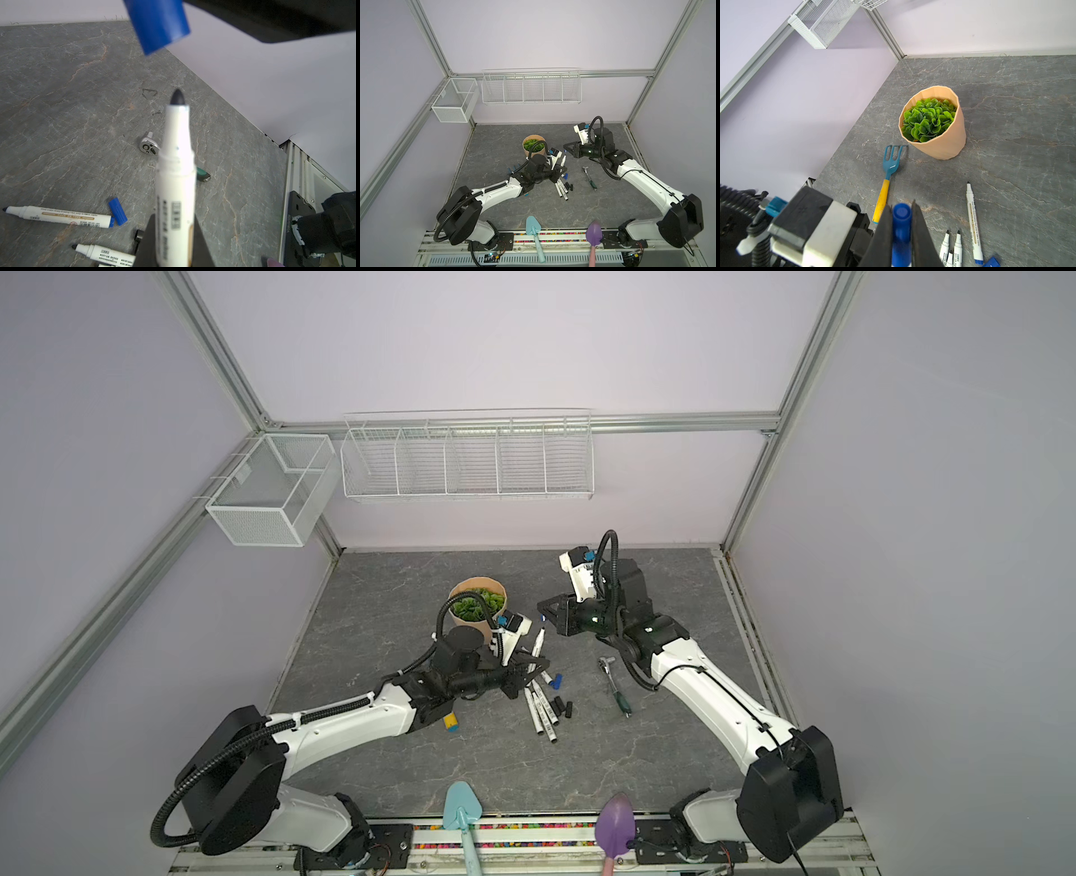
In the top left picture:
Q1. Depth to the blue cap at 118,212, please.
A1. around 22.3 cm

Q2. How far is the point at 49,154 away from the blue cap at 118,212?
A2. around 13.1 cm

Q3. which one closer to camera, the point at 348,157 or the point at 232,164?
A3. the point at 232,164

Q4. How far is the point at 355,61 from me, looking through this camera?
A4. around 42.9 cm

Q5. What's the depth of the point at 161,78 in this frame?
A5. around 46.9 cm

